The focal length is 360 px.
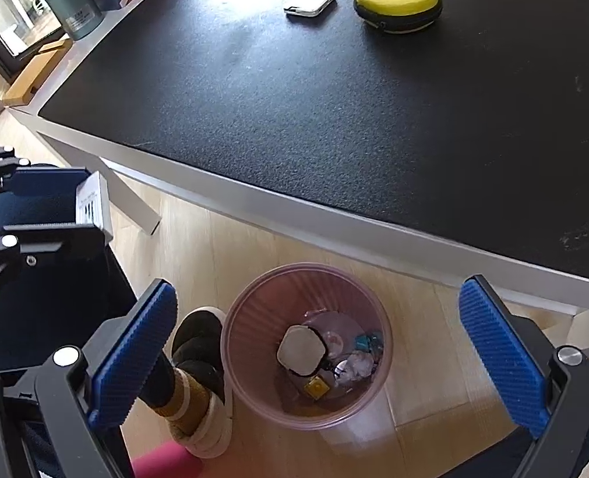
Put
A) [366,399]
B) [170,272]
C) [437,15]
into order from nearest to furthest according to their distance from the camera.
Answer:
[437,15], [366,399], [170,272]

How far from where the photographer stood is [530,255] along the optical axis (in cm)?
16.9

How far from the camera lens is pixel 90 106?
31.5 cm

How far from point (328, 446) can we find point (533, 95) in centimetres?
58.1

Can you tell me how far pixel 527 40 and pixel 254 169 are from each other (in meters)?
0.261

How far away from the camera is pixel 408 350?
57.6 cm

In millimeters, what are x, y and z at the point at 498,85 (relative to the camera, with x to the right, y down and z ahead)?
(152, -109, 216)

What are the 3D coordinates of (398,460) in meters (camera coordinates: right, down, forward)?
(0.164, 0.381, 0.502)

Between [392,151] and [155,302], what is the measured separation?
171 millimetres

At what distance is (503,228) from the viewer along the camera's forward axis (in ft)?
0.588

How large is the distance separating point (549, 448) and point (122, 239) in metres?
0.897

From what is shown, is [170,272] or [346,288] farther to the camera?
[170,272]

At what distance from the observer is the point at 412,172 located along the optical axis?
20.6 centimetres

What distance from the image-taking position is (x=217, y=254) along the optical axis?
736 mm

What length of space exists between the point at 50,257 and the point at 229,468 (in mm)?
584

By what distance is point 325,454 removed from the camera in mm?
533

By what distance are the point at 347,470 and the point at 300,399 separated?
15.7 centimetres

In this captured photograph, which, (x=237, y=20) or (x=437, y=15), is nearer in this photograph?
(x=437, y=15)

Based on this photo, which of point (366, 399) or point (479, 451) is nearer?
point (366, 399)

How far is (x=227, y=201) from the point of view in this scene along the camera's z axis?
260 millimetres

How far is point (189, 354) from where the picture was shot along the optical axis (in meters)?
0.579

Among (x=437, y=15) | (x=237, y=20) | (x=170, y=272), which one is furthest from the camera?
(x=170, y=272)

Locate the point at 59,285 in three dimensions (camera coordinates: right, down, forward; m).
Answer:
(-0.213, 0.050, 0.275)
